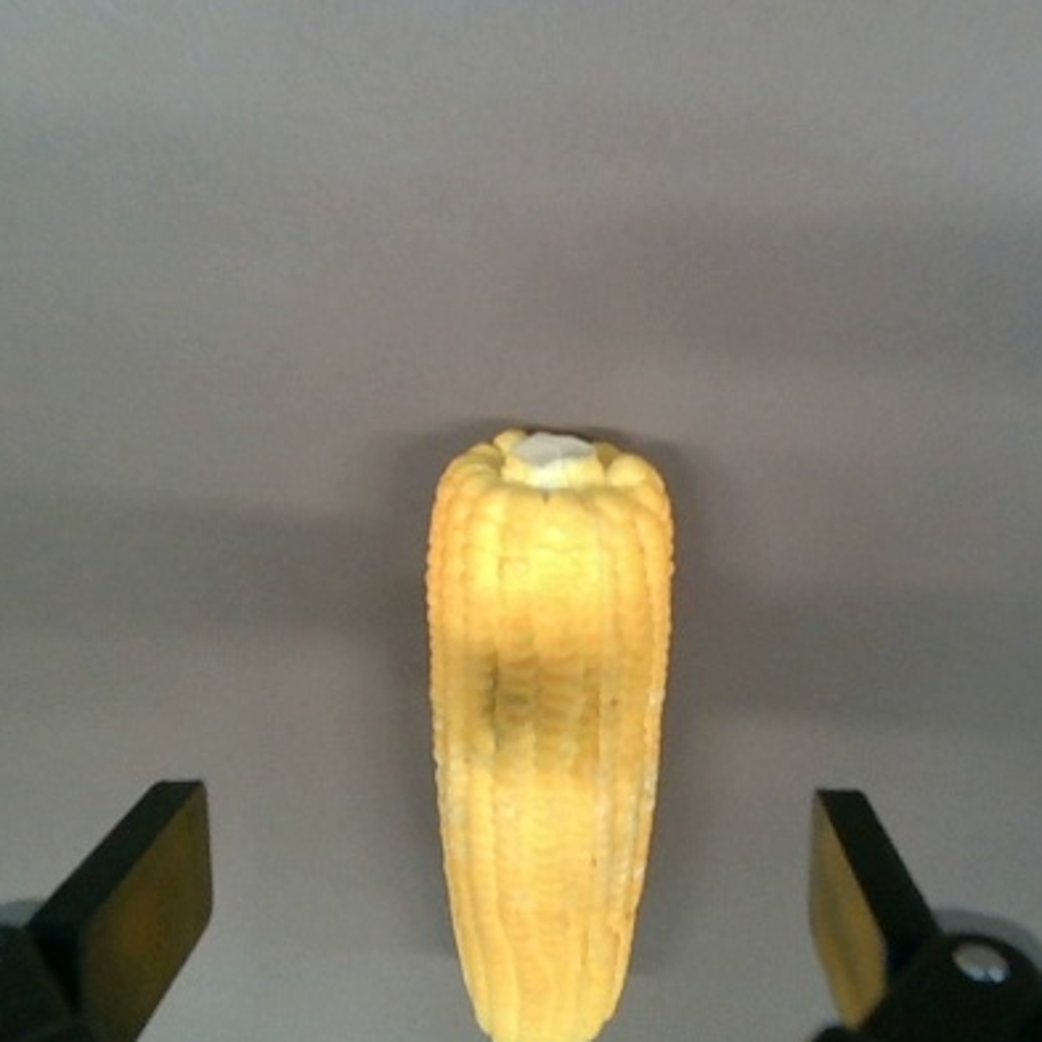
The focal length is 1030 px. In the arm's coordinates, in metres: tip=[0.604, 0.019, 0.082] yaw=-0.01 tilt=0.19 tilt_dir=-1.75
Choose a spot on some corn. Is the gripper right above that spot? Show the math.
Corn: pixel (555, 528)
Where the gripper would land: (535, 691)
Error right in the image ≈ 0.005 m
Error up in the image ≈ 0.033 m
Image right, in the arm's axes = (cos(yaw), sin(yaw)) = (cos(-0.01), sin(-0.01)) = (1.000, -0.010)
Image up, in the arm's axes = (-sin(yaw), cos(yaw)) = (0.010, 1.000)
Move = error right × image right + error up × image up = 0.005 × (1.000, -0.010) + 0.033 × (0.010, 1.000) = (0.005, 0.033) m
New position = tip + move = (0.604, 0.019) + (0.005, 0.033) = (0.609, 0.052) m
Length of the move = √(0.005² + 0.033²) = 0.033 m
Lined up (within 0.02 m)? 0.033 ≥ 0.02, so no
